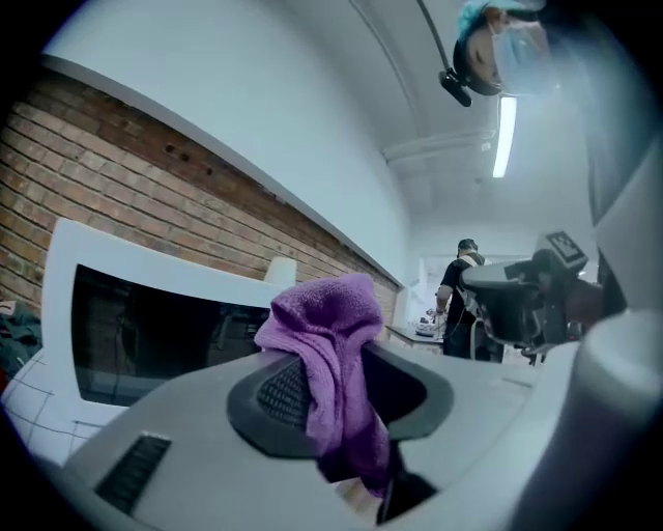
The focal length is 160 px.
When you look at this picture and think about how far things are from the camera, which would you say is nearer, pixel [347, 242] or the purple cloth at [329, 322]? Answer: the purple cloth at [329, 322]
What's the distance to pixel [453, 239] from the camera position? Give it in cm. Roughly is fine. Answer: 249 centimetres
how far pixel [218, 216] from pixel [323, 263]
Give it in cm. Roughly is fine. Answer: 71 centimetres
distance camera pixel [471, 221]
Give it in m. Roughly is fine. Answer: 2.34 metres
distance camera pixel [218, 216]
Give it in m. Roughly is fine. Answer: 0.55 metres
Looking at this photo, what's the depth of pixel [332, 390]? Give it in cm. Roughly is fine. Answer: 8 centimetres
